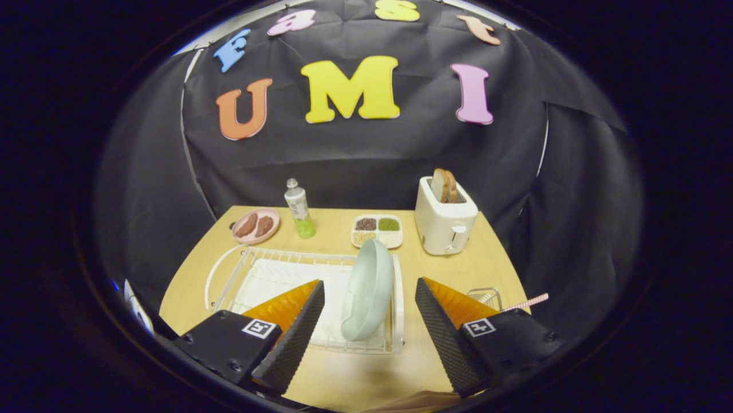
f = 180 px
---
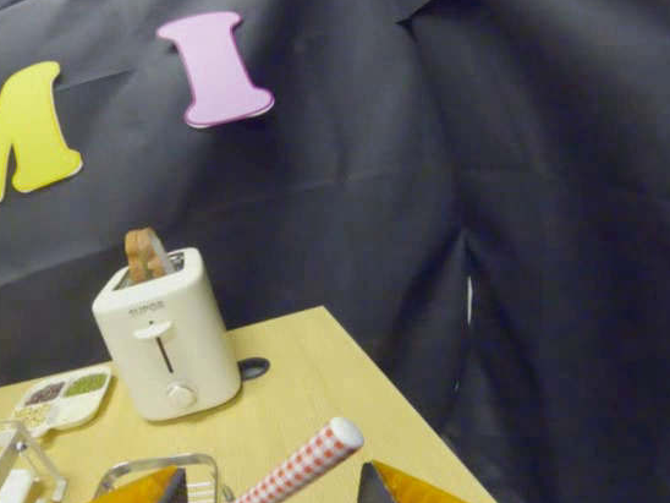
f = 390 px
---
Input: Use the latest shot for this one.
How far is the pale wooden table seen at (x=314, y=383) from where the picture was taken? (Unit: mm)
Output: 388 mm.
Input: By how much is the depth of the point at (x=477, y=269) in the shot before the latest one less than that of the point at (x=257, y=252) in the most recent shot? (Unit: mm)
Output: 254 mm.
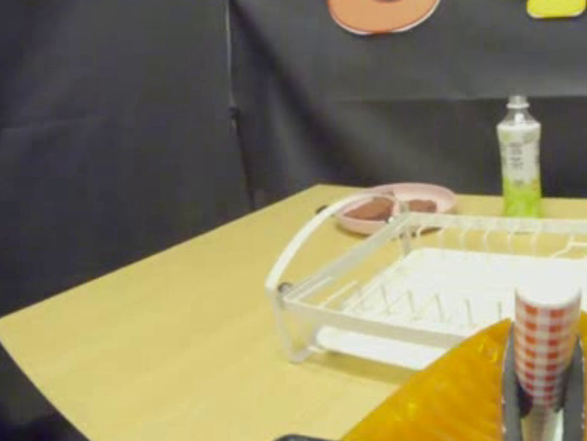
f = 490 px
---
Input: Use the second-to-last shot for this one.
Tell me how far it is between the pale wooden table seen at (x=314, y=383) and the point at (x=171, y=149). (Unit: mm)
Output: 498 mm.
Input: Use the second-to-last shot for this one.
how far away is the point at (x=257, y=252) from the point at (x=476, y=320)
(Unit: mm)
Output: 466 mm.
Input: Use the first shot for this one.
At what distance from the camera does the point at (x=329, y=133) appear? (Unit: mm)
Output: 584 mm.
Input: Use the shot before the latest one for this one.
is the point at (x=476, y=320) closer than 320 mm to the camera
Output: No.
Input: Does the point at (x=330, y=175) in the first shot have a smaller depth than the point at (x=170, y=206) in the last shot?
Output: Yes.
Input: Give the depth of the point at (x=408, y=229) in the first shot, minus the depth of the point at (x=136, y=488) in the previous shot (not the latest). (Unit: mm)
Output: 497 mm.
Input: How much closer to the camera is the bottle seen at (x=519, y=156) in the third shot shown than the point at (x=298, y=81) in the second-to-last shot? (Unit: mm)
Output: 94 mm.
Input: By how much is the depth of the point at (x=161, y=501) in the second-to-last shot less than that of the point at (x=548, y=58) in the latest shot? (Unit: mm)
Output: 629 mm.
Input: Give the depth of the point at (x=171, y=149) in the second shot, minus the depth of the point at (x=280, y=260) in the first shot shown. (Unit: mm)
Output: 169 mm.
